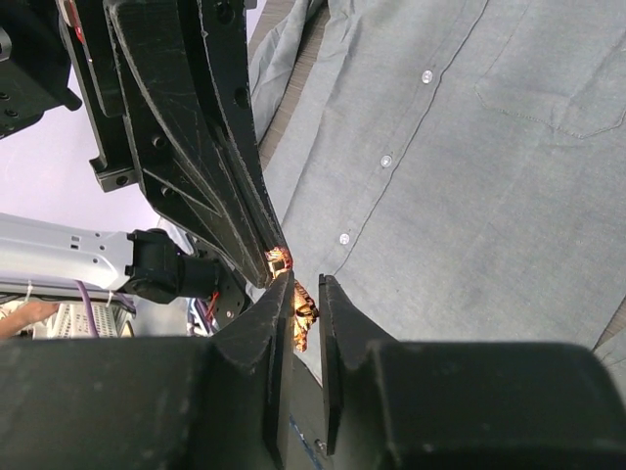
Depth reading at the surface at (84,202)? Round it. 0.74m.
Tell me the distance between the camera and the surface at (127,35). Round it. 0.13m.
For the surface at (376,181) and the surface at (117,156), which is farther from the camera? The surface at (376,181).
Can you measure the surface at (376,181) to the surface at (403,332)? Round it. 0.15m.
